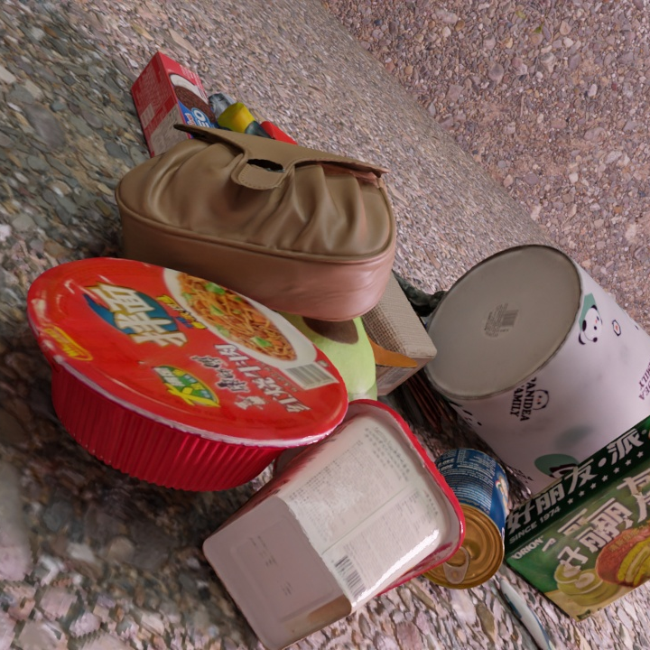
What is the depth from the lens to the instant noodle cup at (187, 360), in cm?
49.1
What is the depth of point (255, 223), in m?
0.567
